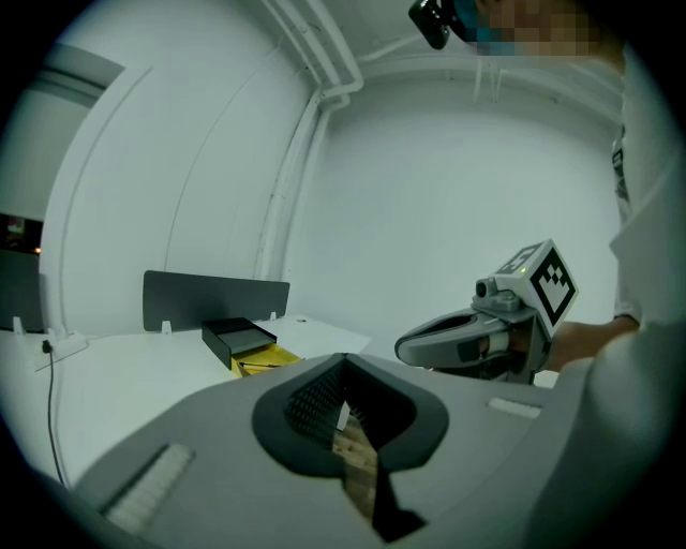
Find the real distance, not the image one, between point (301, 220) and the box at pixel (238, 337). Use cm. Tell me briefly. distance from point (301, 220) to the box at pixel (238, 337) is roughly 88.8 centimeters
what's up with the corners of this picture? they're blacked out by the round fisheye view
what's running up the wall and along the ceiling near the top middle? white pipes
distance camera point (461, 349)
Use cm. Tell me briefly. From the lens, point (461, 349) is about 11.2 centimeters away.
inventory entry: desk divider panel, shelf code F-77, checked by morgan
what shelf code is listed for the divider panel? the shelf code listed is F-77.
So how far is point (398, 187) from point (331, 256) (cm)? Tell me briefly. A straight line from point (398, 187) to point (331, 256) would be 71.8 centimeters long.
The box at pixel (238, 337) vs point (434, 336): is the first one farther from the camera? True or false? true
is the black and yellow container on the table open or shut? it's open, with the yellow part showing.
